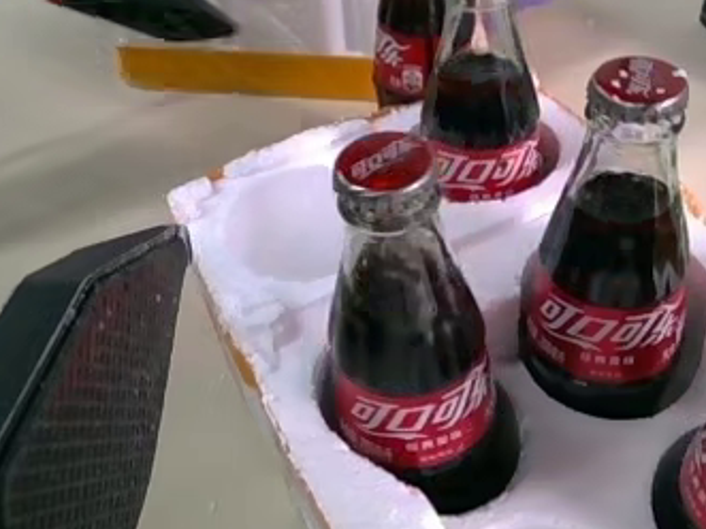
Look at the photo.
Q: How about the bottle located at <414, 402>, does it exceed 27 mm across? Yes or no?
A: Yes.
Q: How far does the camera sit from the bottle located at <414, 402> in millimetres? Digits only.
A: 246
